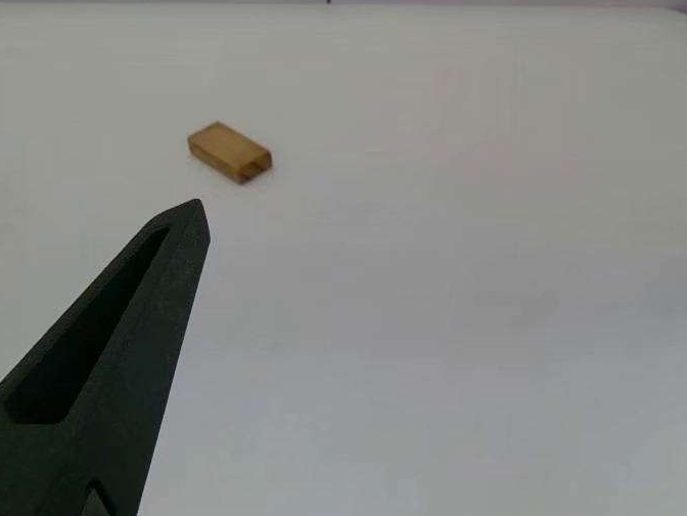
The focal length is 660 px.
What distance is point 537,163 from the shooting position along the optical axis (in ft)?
1.44

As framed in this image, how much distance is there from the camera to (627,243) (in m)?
0.37

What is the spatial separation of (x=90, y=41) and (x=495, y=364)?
0.50 meters

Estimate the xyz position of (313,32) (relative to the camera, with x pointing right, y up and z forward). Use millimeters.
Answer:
(-27, 210, 615)

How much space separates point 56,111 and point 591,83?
42.3 centimetres

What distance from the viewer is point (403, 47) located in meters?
0.58

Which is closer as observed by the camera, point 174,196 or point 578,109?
point 174,196

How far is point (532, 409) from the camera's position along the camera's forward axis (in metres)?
0.29

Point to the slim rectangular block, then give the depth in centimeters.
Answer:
(230, 151), 44.9 centimeters

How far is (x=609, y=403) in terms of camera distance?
0.29 m

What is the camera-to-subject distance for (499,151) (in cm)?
45.3

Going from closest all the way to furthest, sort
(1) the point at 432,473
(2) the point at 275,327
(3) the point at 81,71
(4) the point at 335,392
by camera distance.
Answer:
(1) the point at 432,473, (4) the point at 335,392, (2) the point at 275,327, (3) the point at 81,71

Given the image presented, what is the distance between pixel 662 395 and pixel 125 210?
12.82 inches

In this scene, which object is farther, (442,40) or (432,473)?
(442,40)

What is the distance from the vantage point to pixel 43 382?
8.8 centimetres

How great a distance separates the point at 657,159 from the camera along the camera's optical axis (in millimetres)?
435

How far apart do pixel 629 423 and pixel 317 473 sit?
0.454 ft

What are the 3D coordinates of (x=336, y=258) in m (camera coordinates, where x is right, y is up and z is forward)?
(-0.003, 0.000, 0.379)
